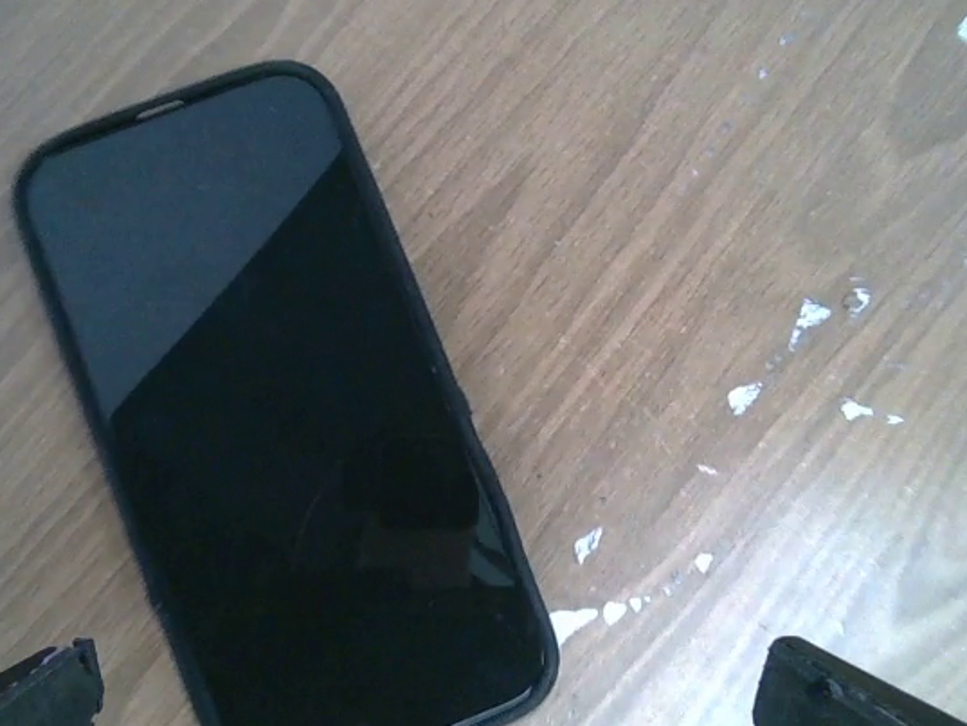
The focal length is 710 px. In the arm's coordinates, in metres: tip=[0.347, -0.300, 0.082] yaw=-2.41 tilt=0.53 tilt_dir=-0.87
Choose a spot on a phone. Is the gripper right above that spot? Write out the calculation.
Phone: pixel (316, 508)
Going straight down, the gripper lands at: (418, 616)
Error right in the image ≈ -0.022 m
Error up in the image ≈ 0.024 m
Image right, in the arm's axes = (cos(yaw), sin(yaw)) = (cos(-2.41), sin(-2.41)) = (-0.744, -0.668)
Image up, in the arm's axes = (-sin(yaw), cos(yaw)) = (0.668, -0.744)
Move = error right · image right + error up · image up = -0.022 · (-0.744, -0.668) + 0.024 · (0.668, -0.744) = (0.032, -0.003) m
Target = tip + move = (0.347, -0.300) + (0.032, -0.003) = (0.379, -0.303) m
Distance to move = √(0.032² + (-0.003)²) = 0.032 m
Lined up (within 0.02 m)? 0.032 ≥ 0.02, so no
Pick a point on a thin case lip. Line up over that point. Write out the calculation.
Thin case lip: pixel (506, 714)
Going straight down, the gripper lands at: (418, 616)
Error right in the image ≈ 0.019 m
Error up in the image ≈ -0.021 m
Image right, in the arm's axes = (cos(yaw), sin(yaw)) = (cos(-2.41), sin(-2.41)) = (-0.744, -0.668)
Image up, in the arm's axes = (-sin(yaw), cos(yaw)) = (0.668, -0.744)
Move = error right · image right + error up · image up = 0.019 · (-0.744, -0.668) + (-0.021) · (0.668, -0.744) = (-0.028, 0.003) m
Target = tip + move = (0.347, -0.300) + (-0.028, 0.003) = (0.319, -0.297) m
Distance to move = √((-0.028)² + 0.003²) = 0.028 m
Already lined up (within 0.02 m)? 0.028 ≥ 0.02, so no
